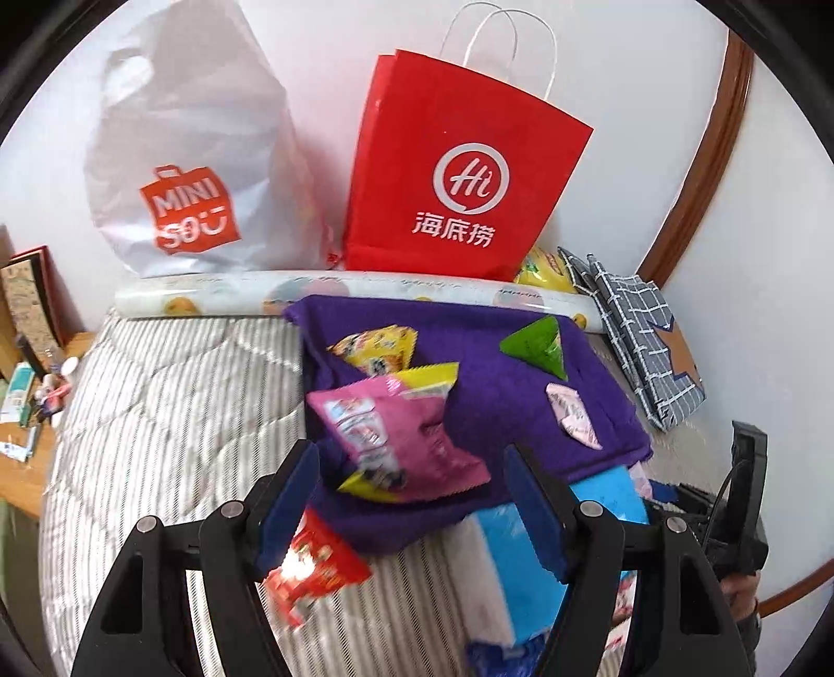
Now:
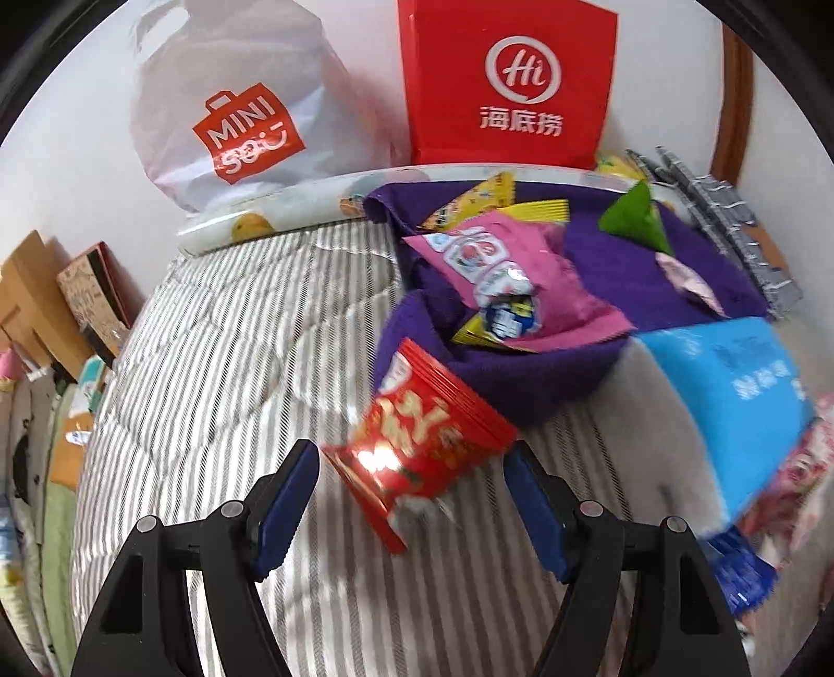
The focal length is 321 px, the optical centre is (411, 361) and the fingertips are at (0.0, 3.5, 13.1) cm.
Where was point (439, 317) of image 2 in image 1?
[329, 460]
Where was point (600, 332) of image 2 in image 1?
[458, 487]
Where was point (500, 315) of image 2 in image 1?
[375, 476]
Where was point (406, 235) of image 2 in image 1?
[313, 371]
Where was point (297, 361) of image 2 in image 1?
[219, 473]
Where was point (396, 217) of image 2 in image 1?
[309, 342]
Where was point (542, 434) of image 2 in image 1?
[390, 566]
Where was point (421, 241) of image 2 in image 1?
[321, 408]
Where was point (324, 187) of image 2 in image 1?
[251, 285]
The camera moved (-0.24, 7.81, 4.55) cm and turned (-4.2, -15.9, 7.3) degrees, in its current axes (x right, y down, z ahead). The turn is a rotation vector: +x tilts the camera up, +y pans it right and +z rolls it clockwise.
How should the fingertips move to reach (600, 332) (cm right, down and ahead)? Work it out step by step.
Match in image 1: (458, 487)
Lens distortion: too large to triangulate
Depth: about 14.3 cm
Right of the camera: about 9.6 cm
Down from the camera: about -1.5 cm
Offset = (right, down, depth) - fingertips = (9.6, -1.5, 14.3) - (0.0, 3.5, 13.1) = (9.6, -5.0, 1.2) cm
Between the fingers? no
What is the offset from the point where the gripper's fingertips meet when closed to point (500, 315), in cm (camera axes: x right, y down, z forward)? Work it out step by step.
Match in image 1: (375, 476)
Lens distortion: small
Corrected for the turn = (375, 476) rotated by (4.2, 15.9, -7.3) degrees = (478, 449)
Disparity in y = 449 - 315 = 134 px
Pixels from centre = 449 - 361 = 88 px
Depth = (focal length * move down - pixels from centre * move ahead) / disparity = (321 * 7.81 - 88 * 4.55) / 134 = (2507.01 - 400.4) / 134 = 2106.61 / 134 = 15.7 cm
Right of the camera: about 4.5 cm
Down from the camera: about -2.3 cm
Offset = (right, down, depth) - fingertips = (4.5, -2.3, 15.7) - (0.0, 3.5, 13.1) = (4.5, -5.8, 2.6) cm
Between the fingers? no
